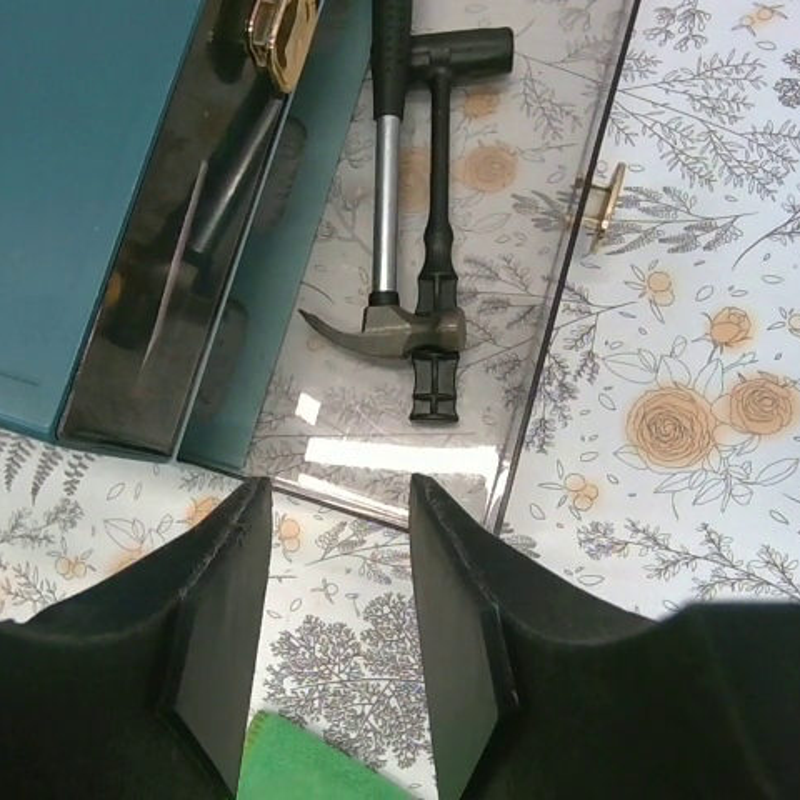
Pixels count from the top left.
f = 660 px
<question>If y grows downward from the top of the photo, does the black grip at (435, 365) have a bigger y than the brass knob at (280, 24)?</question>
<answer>yes</answer>
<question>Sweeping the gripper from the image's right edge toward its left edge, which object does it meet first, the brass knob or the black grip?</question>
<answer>the black grip</answer>
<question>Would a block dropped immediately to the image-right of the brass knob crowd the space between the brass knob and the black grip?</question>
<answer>yes</answer>
